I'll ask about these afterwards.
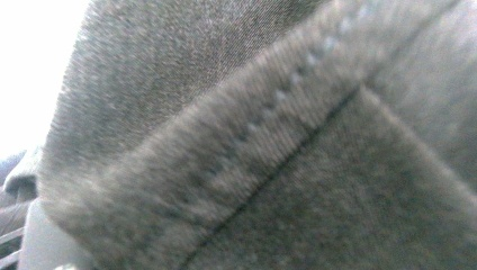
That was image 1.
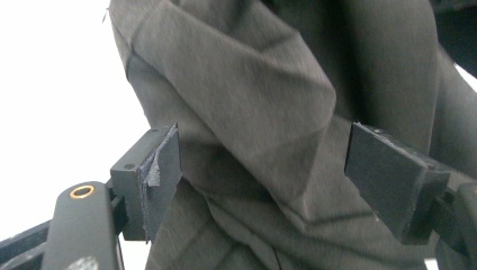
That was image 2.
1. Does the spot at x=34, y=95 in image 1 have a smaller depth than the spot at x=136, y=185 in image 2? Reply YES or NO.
NO.
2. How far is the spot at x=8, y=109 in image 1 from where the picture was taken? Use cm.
Approx. 17 centimeters.
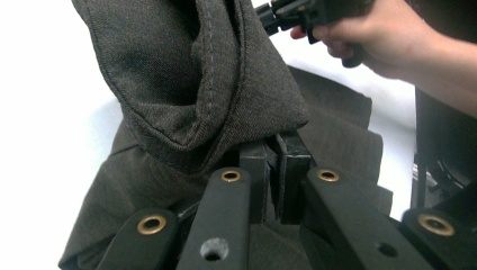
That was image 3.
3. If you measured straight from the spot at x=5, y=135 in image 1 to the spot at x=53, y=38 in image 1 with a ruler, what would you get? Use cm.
Approx. 9 centimeters.
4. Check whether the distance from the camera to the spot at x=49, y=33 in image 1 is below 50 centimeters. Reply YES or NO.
YES.
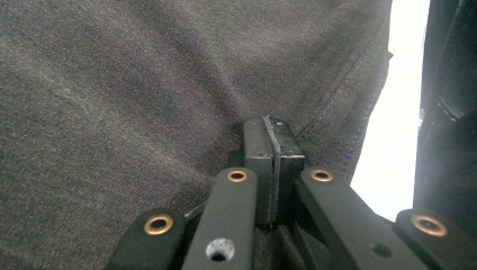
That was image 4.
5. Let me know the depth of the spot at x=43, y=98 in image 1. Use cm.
Approx. 18 centimeters.
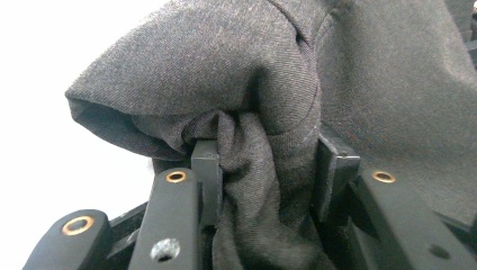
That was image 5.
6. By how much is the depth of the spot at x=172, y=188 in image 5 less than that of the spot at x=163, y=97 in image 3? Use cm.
4 centimeters.
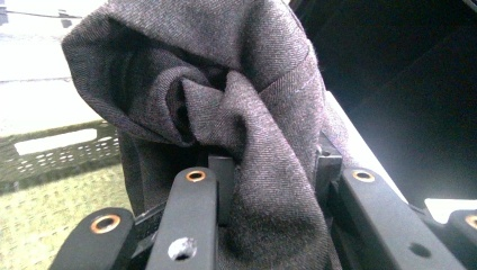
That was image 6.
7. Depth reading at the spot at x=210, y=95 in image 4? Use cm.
Approx. 13 centimeters.
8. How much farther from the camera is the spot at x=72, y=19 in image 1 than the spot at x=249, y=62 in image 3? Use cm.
13 centimeters.
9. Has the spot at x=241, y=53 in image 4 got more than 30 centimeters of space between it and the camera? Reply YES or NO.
NO.
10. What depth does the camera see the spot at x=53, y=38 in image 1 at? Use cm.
Approx. 20 centimeters.
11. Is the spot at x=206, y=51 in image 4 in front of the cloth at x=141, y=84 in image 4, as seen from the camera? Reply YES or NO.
NO.
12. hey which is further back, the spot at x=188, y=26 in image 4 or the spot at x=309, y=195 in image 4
The spot at x=188, y=26 in image 4.
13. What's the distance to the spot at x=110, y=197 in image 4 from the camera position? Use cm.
Approx. 9 centimeters.
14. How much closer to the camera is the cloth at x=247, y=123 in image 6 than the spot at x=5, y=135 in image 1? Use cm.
9 centimeters.
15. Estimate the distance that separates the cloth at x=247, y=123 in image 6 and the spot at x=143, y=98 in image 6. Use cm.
Approx. 4 centimeters.
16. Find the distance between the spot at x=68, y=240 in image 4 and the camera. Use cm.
Approx. 9 centimeters.
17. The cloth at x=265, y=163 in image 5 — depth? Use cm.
Approx. 8 centimeters.
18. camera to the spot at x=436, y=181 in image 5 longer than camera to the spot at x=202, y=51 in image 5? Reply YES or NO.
YES.
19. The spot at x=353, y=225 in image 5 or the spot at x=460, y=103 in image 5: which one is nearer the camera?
The spot at x=353, y=225 in image 5.
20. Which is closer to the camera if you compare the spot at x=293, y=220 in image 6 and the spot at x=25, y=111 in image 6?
The spot at x=293, y=220 in image 6.
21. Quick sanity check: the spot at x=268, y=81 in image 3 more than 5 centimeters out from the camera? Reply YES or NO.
YES.
